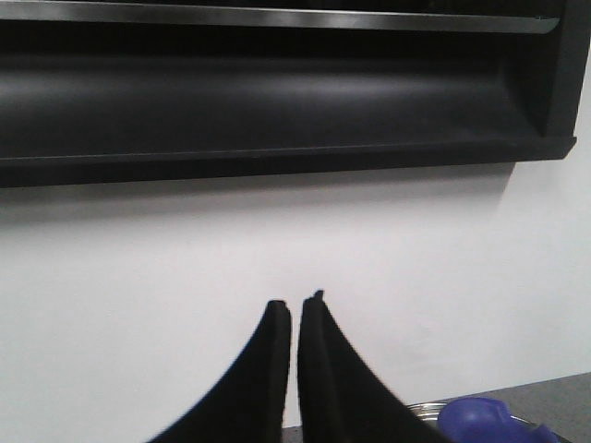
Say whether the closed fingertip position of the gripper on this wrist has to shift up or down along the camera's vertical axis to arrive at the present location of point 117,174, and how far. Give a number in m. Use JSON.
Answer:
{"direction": "up", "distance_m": 0.055}

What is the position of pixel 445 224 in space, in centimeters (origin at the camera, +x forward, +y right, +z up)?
(51.7, 16.9, -2.4)

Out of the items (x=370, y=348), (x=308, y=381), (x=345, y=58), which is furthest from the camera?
(x=370, y=348)

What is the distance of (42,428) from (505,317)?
1.722 ft

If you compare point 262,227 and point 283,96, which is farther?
point 262,227

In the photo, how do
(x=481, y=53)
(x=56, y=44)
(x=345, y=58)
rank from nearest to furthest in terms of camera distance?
1. (x=56, y=44)
2. (x=345, y=58)
3. (x=481, y=53)

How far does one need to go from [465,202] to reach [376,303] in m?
0.152

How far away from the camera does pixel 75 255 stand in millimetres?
424

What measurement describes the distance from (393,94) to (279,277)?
0.714 ft

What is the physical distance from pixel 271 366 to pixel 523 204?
0.530m

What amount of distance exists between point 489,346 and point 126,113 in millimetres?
490

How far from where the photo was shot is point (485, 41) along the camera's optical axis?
0.450 m

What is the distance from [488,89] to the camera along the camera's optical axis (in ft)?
1.510

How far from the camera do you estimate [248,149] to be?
380 mm

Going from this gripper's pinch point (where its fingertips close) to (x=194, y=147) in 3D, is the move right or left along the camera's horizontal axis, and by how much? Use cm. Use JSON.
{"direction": "left", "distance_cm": 8.2}

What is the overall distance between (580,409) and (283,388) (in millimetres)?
603

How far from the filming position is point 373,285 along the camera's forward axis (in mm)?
511

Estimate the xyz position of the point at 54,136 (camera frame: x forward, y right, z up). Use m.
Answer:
(0.347, -0.182, 0.051)

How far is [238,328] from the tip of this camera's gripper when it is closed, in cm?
38.4

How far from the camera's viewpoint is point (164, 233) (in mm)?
440

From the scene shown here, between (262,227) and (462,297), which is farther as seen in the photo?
(462,297)

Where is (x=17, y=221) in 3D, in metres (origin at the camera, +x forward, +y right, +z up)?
(0.405, -0.246, -0.017)

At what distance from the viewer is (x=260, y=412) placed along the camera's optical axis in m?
0.066

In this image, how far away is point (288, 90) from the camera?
1.329 feet

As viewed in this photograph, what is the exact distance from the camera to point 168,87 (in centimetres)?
37.9

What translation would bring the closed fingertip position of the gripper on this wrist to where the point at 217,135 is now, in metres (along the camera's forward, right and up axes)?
(0.261, -0.065, 0.089)
